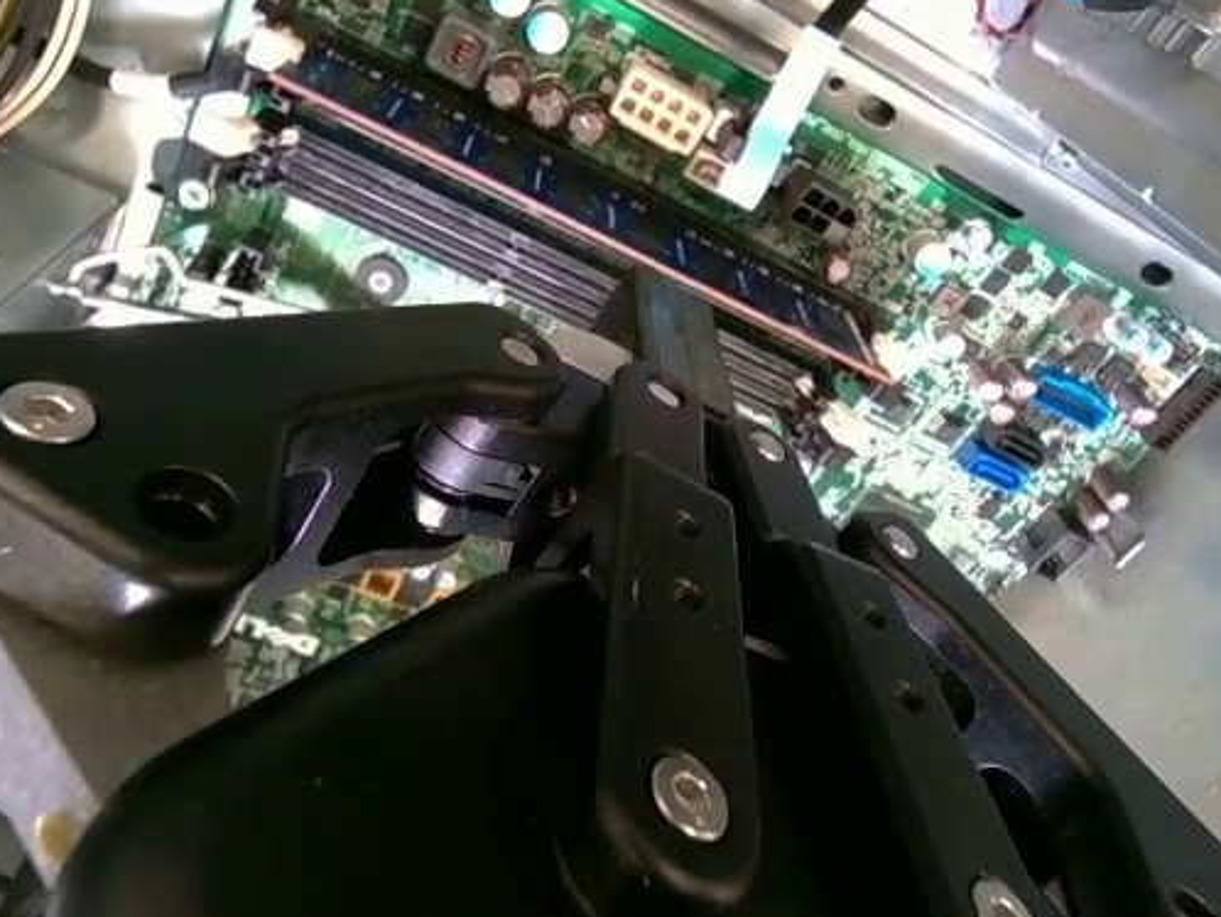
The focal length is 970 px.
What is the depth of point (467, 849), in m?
0.06
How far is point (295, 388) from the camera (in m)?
0.09
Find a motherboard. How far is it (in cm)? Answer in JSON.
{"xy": [476, 126], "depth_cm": 19.1}
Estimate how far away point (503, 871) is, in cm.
6.0
